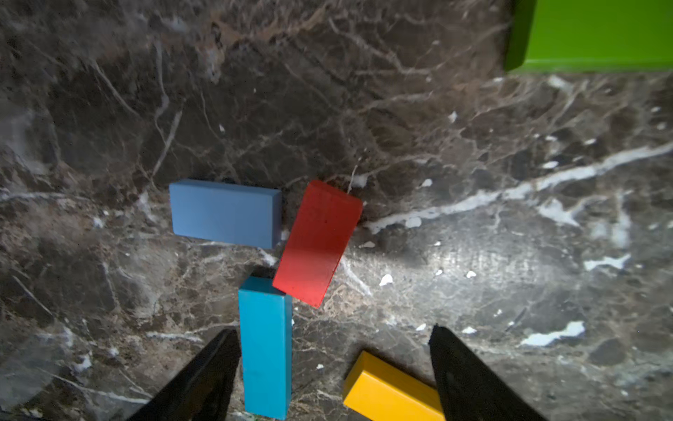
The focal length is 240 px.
**Please compute the straight-line distance between the light blue block at (224,213) and the yellow block at (391,393). Use inches. Roughly is fine.**
Approximately 5 inches.

**What's the grasp width for the tilted red block at (318,242)? Use inches. Roughly is fine.**
Approximately 1 inch.

**How far from the tilted red block at (318,242) is the long teal block at (266,346)? Use inches. Roughly is fine.**
Approximately 3 inches.

